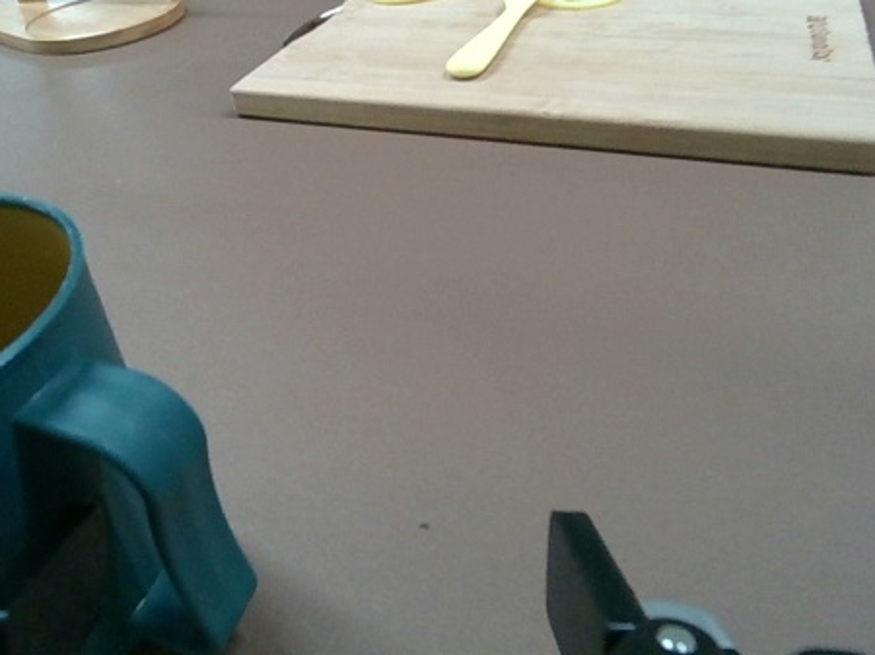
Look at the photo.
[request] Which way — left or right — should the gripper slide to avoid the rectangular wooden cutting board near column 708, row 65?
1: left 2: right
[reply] 1
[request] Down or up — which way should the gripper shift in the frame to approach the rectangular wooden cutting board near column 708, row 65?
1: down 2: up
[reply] 2
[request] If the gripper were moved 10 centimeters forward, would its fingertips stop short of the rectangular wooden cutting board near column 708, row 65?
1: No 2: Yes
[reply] 2
